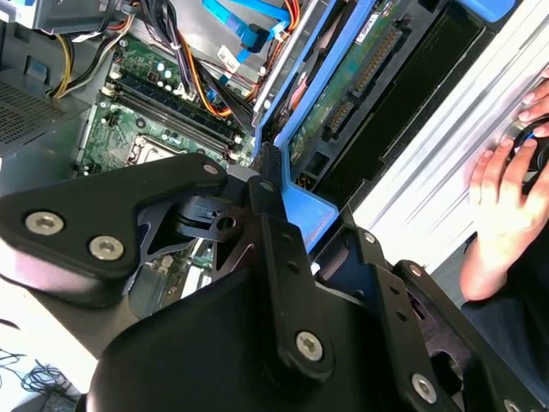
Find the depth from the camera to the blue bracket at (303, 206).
5.5 inches

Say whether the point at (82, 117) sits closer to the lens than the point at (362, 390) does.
no

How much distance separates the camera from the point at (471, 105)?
15.7 inches

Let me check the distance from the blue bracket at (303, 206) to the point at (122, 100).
12.3 inches

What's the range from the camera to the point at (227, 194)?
4.6 inches

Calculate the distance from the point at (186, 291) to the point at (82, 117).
9.8 inches

